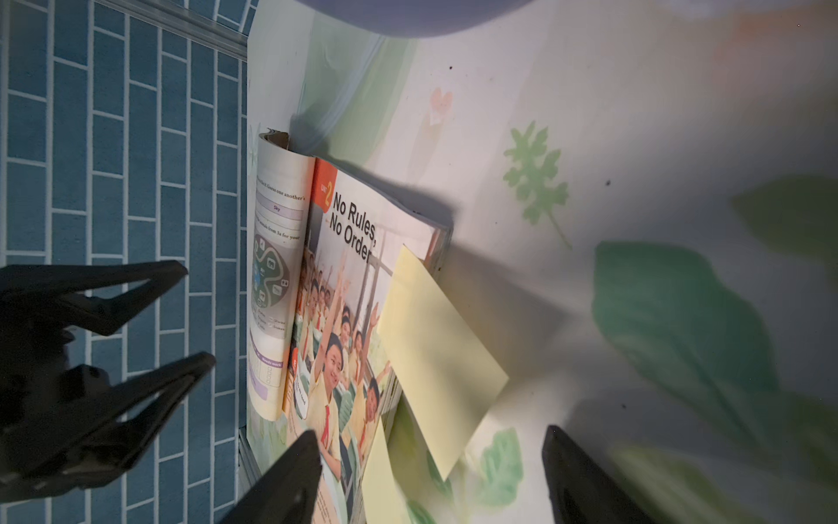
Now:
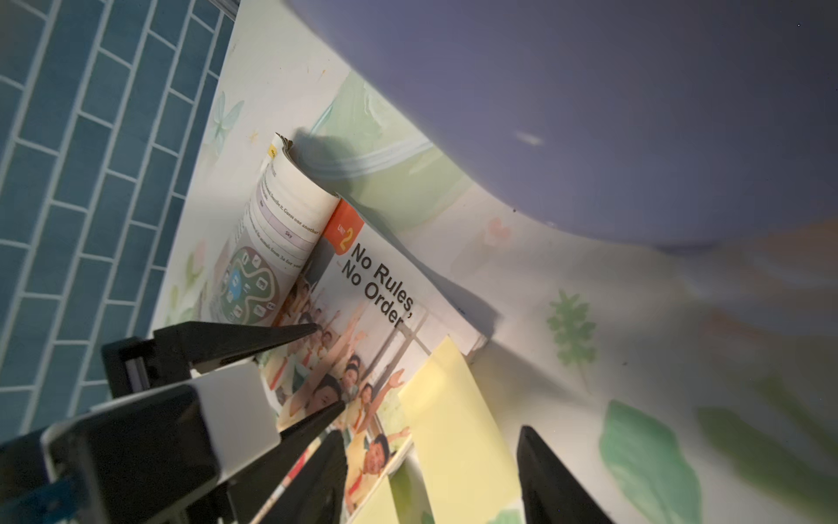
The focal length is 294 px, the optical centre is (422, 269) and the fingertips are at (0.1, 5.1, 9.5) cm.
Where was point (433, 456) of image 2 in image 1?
[413, 383]
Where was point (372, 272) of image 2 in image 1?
[347, 214]
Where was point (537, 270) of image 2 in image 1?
[486, 120]
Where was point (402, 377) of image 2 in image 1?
[378, 311]
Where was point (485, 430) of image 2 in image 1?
[456, 334]
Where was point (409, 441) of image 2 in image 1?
[391, 375]
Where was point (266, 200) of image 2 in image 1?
[257, 186]
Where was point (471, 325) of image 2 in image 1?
[424, 222]
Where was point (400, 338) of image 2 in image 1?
[371, 272]
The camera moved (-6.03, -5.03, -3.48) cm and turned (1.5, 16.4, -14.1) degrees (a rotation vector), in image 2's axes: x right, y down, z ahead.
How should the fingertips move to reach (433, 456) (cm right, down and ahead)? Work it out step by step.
In image 1: (413, 383)
Lens distortion: small
With the camera's turn undone = (413, 383) rotated by (-1.5, -16.4, 14.1) degrees = (294, 383)
Parallax in x = 294 - 433 = -139 px
Pixels from centre = 294 - 422 = -128 px
Depth = (focal length * move right - pixels from centre * move ahead) / parallax = (294 * (-6.03) - (-128) * (-3.48)) / (-139) = (-1772.82 - 445.44) / (-139) = -2218.26 / (-139) = 16.0 cm
Right of the camera ≈ 0.6 cm
Down from the camera ≈ 9.5 cm
Offset = (right, down, depth) - fingertips = (0.6, 9.5, 16.0) - (0.1, 5.1, 9.5) = (0.5, 4.4, 6.5) cm
Is that point where the fingertips would close? no
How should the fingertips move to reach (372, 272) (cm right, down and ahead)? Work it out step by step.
In image 1: (347, 214)
Lens distortion: small
With the camera's turn undone = (347, 214) rotated by (-1.5, -16.4, 14.1) degrees = (267, 186)
Parallax in x = 267 - 372 = -105 px
Pixels from centre = 267 - 422 = -155 px
Depth = (focal length * move right - pixels from centre * move ahead) / parallax = (294 * (-6.03) - (-155) * (-3.48)) / (-105) = (-1772.82 - 539.4) / (-105) = -2312.22 / (-105) = 22.0 cm
Right of the camera = (x - centre x) * depth / focal length = (372 - 422) * 22.0 / 294 = -3.7 cm
Down from the camera = (y - centre y) * depth / focal length = (272 - 269) * 22.0 / 294 = 0.2 cm
Offset = (right, down, depth) - fingertips = (-3.7, 0.2, 22.0) - (0.1, 5.1, 9.5) = (-3.8, -4.9, 12.5) cm
Is that point where the fingertips would close? no
